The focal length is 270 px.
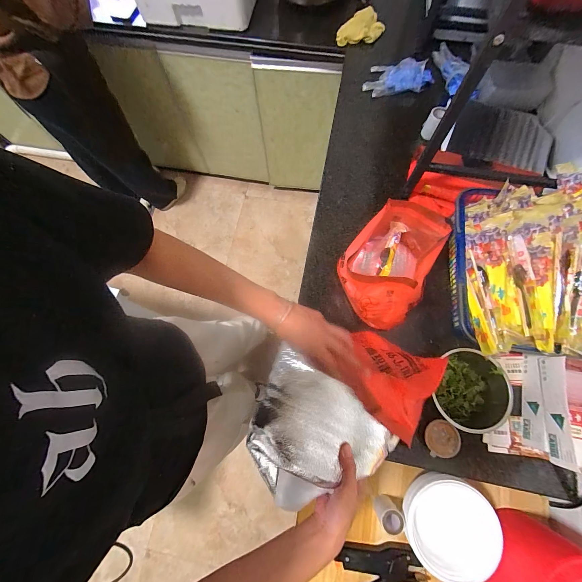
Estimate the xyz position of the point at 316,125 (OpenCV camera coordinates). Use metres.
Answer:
(0.103, -0.672, 1.080)

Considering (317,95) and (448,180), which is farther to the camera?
(317,95)

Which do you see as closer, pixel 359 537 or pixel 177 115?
pixel 359 537

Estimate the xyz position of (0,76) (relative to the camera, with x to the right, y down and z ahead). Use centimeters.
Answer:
(-88.8, -65.4, 81.1)

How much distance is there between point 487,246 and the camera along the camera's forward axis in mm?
541

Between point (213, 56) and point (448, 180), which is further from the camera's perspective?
point (213, 56)

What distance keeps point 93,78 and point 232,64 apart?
0.517m

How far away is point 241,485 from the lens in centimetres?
119.0

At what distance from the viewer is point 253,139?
124.2cm

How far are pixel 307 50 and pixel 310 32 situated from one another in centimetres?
24.2

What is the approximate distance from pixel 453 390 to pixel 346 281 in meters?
0.296

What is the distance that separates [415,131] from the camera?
2.402ft

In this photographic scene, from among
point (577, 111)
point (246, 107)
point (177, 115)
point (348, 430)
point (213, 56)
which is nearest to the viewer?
point (348, 430)

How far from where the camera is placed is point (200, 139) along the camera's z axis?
4.392 feet

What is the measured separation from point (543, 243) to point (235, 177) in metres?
1.446

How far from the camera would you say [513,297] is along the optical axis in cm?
52.1

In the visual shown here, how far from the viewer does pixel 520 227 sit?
19.95 inches

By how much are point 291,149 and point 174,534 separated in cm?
177.0

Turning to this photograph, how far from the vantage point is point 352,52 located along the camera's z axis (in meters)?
0.859

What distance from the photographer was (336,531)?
0.366m

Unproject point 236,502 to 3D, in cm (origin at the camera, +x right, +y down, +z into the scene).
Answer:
(-23.7, 91.4, 114.5)

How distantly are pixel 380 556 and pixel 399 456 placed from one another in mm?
186

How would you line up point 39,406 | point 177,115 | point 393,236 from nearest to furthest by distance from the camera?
point 39,406
point 393,236
point 177,115
